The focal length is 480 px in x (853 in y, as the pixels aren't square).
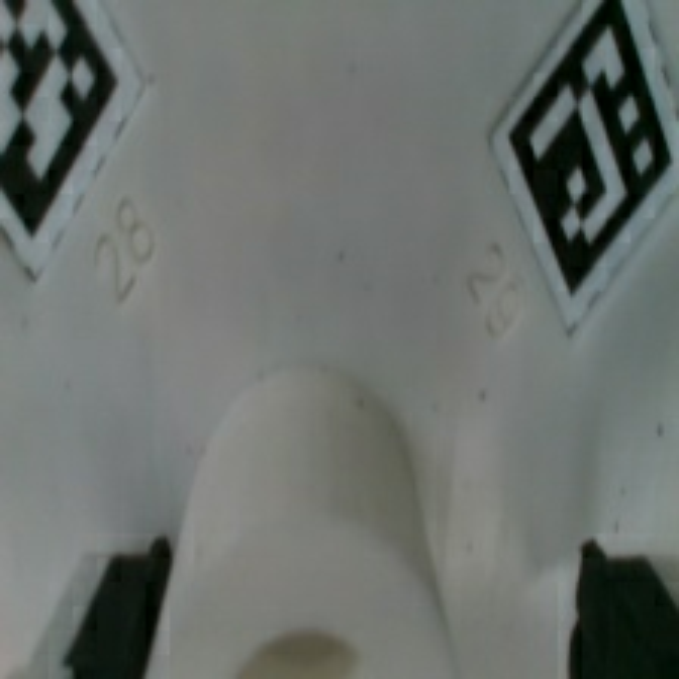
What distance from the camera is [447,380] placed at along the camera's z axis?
0.082 metres

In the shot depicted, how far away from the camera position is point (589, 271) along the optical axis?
0.080 meters

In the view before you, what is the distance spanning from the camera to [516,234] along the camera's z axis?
0.078m

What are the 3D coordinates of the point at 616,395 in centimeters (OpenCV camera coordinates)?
(4.8, 0.6, 8.4)

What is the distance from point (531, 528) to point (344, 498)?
46 mm

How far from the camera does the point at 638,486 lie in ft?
0.291

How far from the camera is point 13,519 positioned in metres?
0.082

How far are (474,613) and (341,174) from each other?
0.054 m

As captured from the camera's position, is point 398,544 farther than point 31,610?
No

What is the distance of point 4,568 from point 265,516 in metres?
0.057

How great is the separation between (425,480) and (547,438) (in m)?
0.022

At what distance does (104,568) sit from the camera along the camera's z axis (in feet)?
0.264

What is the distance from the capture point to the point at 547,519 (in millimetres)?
89

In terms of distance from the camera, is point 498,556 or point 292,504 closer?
point 292,504

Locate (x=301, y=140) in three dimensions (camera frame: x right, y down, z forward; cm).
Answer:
(-0.7, -1.7, 7.4)

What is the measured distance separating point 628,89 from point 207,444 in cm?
7.5

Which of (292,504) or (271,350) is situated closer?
(292,504)

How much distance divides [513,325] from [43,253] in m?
0.076

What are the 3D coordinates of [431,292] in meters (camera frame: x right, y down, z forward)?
(0.014, -0.004, 0.079)

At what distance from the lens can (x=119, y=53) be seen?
0.071 m

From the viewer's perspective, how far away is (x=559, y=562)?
9.1cm
